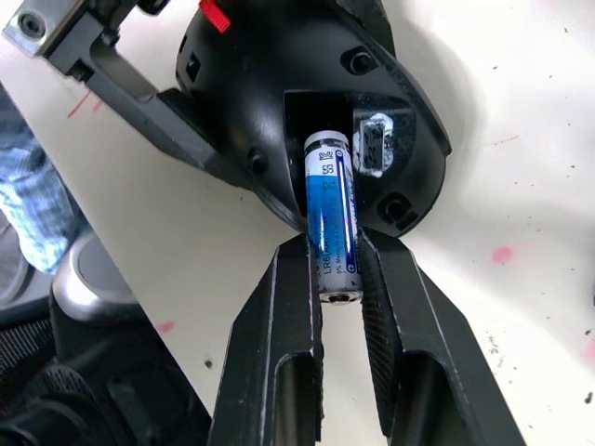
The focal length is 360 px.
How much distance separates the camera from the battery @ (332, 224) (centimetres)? 9.3
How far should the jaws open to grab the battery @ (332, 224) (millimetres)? 13
